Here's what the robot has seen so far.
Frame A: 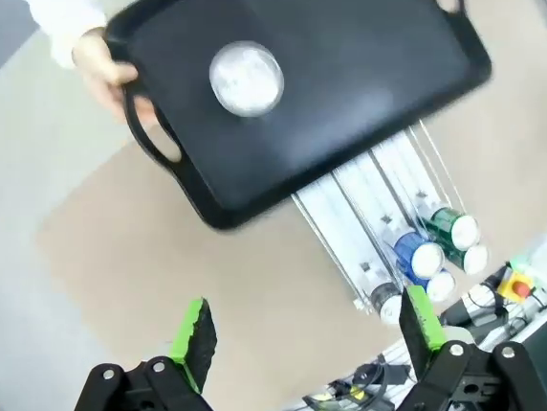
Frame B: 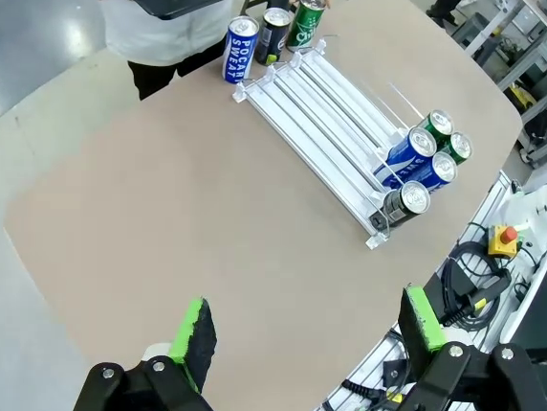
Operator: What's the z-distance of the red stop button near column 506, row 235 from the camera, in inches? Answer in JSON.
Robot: {"result_in": 29.1}
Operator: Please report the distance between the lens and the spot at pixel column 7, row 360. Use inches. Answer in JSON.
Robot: {"result_in": 41.1}
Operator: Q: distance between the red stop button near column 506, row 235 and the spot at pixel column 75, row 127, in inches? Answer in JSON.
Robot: {"result_in": 69.0}
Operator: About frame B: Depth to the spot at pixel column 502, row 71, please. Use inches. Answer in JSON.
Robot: {"result_in": 91.1}
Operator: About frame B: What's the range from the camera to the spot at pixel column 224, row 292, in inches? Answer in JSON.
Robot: {"result_in": 20.4}
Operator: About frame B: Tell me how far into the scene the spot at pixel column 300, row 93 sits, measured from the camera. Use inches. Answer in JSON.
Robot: {"result_in": 26.0}
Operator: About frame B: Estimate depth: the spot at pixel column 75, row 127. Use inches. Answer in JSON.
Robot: {"result_in": 56.9}
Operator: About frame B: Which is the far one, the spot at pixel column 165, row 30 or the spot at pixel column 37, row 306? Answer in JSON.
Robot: {"result": "spot at pixel column 37, row 306"}
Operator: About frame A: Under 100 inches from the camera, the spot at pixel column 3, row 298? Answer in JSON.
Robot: {"result": true}
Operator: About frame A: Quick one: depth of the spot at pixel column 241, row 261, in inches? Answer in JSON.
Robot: {"result_in": 23.5}
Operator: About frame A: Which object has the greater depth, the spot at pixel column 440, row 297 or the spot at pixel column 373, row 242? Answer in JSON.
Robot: {"result": "spot at pixel column 373, row 242"}
